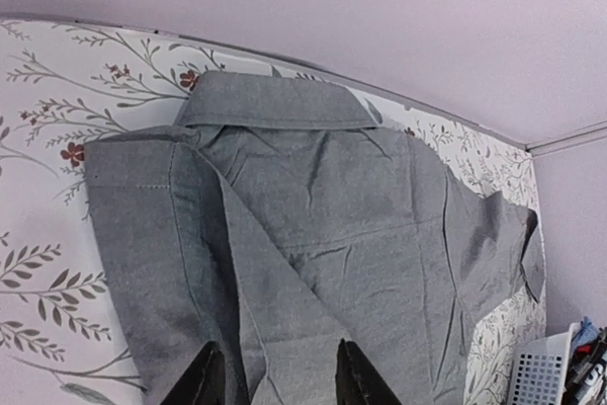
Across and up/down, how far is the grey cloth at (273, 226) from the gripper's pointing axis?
Left: 0.5 centimetres / down: 3.6 centimetres
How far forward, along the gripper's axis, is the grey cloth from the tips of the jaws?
12.8 centimetres
